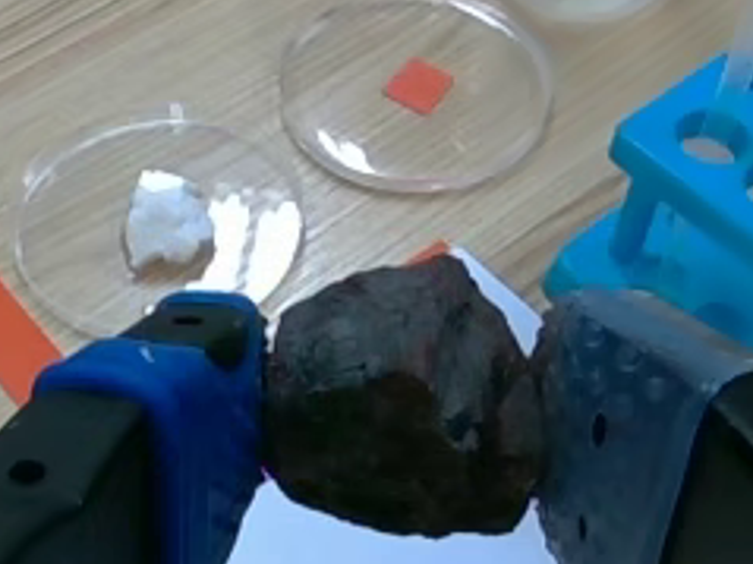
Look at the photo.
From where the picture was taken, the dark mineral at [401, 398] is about 0.136 m away.
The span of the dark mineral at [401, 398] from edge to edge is 0.032 m.
